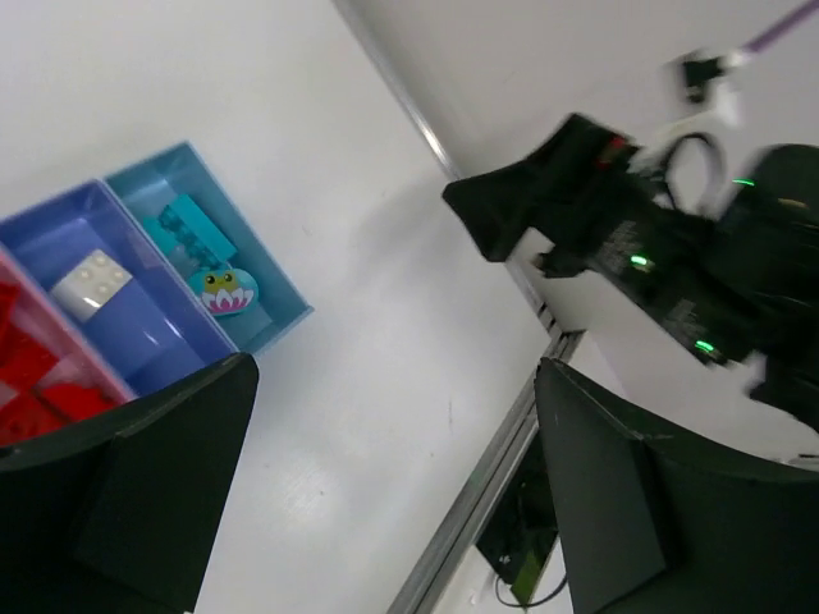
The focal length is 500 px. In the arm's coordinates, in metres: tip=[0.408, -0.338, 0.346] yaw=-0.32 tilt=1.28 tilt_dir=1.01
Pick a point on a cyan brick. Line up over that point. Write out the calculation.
Cyan brick: pixel (191, 234)
Spot straight below the gripper: (150, 433)
Gap right in the picture ≈ -0.001 m
Gap up in the picture ≈ 0.157 m
Picture right, in the arm's axes = (cos(yaw), sin(yaw)) = (cos(-0.32), sin(-0.32)) = (0.949, -0.315)
Picture up, in the arm's axes = (-sin(yaw), cos(yaw)) = (0.315, 0.949)
Move = gap right × picture right + gap up × picture up = -0.001 × (0.949, -0.315) + 0.157 × (0.315, 0.949) = (0.049, 0.149) m
Goal = tip + move = (0.408, -0.338) + (0.049, 0.149) = (0.457, -0.189) m
Distance to move = √(0.049² + 0.149²) = 0.157 m
Already lined up (within 0.02 m)? 0.157 ≥ 0.02, so no
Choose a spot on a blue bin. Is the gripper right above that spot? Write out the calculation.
Blue bin: pixel (141, 340)
Spot straight below the gripper: (150, 433)
Gap right in the picture ≈ -0.018 m
Gap up in the picture ≈ 0.071 m
Picture right, in the arm's axes = (cos(yaw), sin(yaw)) = (cos(-0.32), sin(-0.32)) = (0.949, -0.315)
Picture up, in the arm's axes = (-sin(yaw), cos(yaw)) = (0.315, 0.949)
Move = gap right × picture right + gap up × picture up = -0.018 × (0.949, -0.315) + 0.071 × (0.315, 0.949) = (0.005, 0.073) m
Goal = tip + move = (0.408, -0.338) + (0.005, 0.073) = (0.413, -0.265) m
Distance to move = √(0.005² + 0.073²) = 0.073 m
Lined up (within 0.02 m)? 0.073 ≥ 0.02, so no
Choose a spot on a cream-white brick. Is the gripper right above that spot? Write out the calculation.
Cream-white brick: pixel (95, 284)
Spot straight below the gripper: (150, 433)
Gap right in the picture ≈ -0.059 m
Gap up in the picture ≈ 0.103 m
Picture right, in the arm's axes = (cos(yaw), sin(yaw)) = (cos(-0.32), sin(-0.32)) = (0.949, -0.315)
Picture up, in the arm's axes = (-sin(yaw), cos(yaw)) = (0.315, 0.949)
Move = gap right × picture right + gap up × picture up = -0.059 × (0.949, -0.315) + 0.103 × (0.315, 0.949) = (-0.024, 0.116) m
Goal = tip + move = (0.408, -0.338) + (-0.024, 0.116) = (0.384, -0.222) m
Distance to move = √((-0.024)² + 0.116²) = 0.118 m
Lined up (within 0.02 m)? 0.118 ≥ 0.02, so no
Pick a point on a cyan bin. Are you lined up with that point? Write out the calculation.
Cyan bin: pixel (275, 292)
Spot straight below the gripper: (150, 433)
Gap right in the picture ≈ 0.074 m
Gap up in the picture ≈ 0.121 m
Picture right, in the arm's axes = (cos(yaw), sin(yaw)) = (cos(-0.32), sin(-0.32)) = (0.949, -0.315)
Picture up, in the arm's axes = (-sin(yaw), cos(yaw)) = (0.315, 0.949)
Move = gap right × picture right + gap up × picture up = 0.074 × (0.949, -0.315) + 0.121 × (0.315, 0.949) = (0.108, 0.092) m
Goal = tip + move = (0.408, -0.338) + (0.108, 0.092) = (0.516, -0.246) m
Distance to move = √(0.108² + 0.092²) = 0.142 m
Lined up (within 0.02 m)? 0.142 ≥ 0.02, so no
